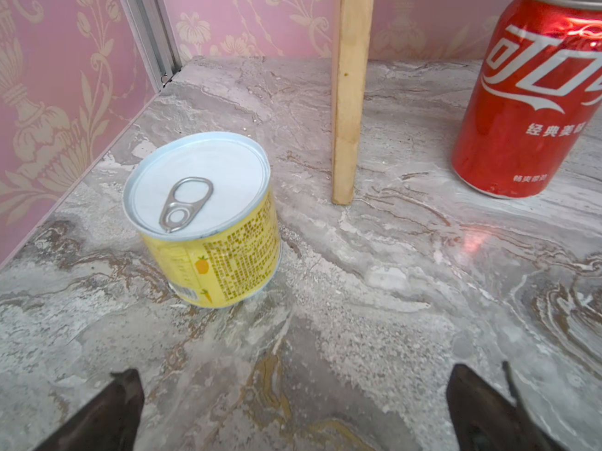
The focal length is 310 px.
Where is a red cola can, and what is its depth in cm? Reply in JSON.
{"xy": [568, 34], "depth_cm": 14.9}
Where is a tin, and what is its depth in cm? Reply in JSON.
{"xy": [196, 201], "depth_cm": 15.2}
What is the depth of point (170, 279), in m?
0.169
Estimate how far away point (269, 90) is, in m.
0.351
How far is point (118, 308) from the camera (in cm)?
18.3
